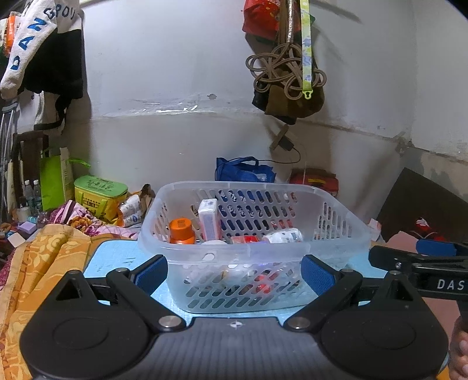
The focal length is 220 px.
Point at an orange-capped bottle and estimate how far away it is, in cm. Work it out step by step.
Position in the image: (181, 231)
Endpoints: (170, 231), (194, 231)
Span in pixels = 194 − 170 = 24 px
True span ≈ 3.4 cm
Distance = focal length × true span ÷ span in pixels = 220 × 3.4 ÷ 24 = 31.2 cm
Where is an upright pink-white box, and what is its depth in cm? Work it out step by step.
Position in the image: (209, 222)
Endpoints: (199, 221), (218, 219)
Span in pixels = √((218 − 199)² + (221 − 219)²) = 19 px
True span ≈ 2.8 cm
Distance = focal length × true span ÷ span in pixels = 220 × 2.8 ÷ 19 = 32.4 cm
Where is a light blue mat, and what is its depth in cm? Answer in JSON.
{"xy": [117, 254], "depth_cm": 35.0}
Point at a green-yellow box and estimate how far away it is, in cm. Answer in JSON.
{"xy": [99, 196], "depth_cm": 85.5}
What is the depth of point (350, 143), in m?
0.982
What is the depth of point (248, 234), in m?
0.395
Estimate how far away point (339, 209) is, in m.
0.310
